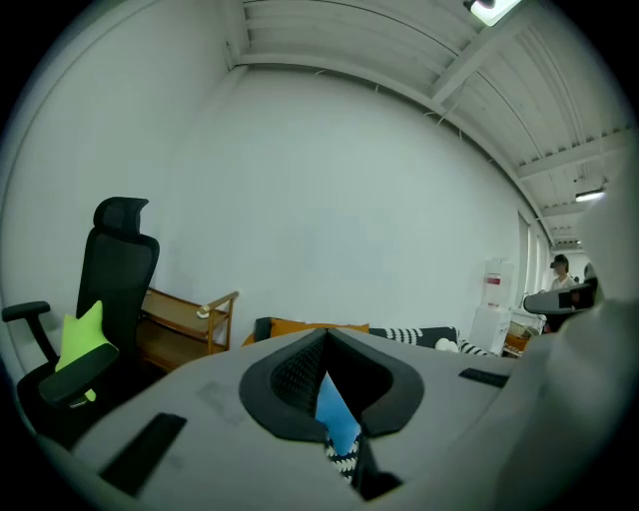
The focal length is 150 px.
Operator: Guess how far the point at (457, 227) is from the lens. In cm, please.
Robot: 103.8 cm
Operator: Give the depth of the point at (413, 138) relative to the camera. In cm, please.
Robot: 101.2 cm
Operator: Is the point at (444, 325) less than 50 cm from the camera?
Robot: No
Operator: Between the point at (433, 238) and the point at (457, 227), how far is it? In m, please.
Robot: 0.344 m
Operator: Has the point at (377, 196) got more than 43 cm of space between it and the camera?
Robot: Yes
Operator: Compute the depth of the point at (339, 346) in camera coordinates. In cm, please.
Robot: 8.9 cm
